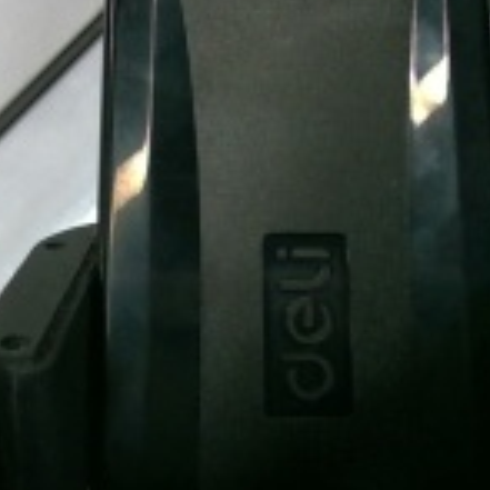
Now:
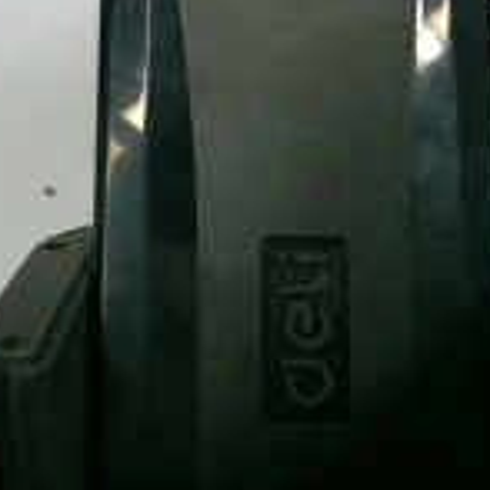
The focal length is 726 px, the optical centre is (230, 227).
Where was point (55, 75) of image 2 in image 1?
out of view
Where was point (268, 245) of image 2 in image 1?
moved
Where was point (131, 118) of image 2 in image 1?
moved
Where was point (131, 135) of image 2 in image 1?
moved
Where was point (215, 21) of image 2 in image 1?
moved
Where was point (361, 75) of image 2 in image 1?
moved
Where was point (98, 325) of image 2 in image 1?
on the gripper
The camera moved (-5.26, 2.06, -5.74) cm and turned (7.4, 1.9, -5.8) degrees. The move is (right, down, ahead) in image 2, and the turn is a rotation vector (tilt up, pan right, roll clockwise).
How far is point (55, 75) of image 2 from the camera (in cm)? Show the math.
In image 1: out of view, so can't triangulate
Estimated depth ≈ 18.2 cm
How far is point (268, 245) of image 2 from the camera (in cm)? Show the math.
In image 1: it moved, so can't triangulate
Estimated depth ≈ 7.8 cm
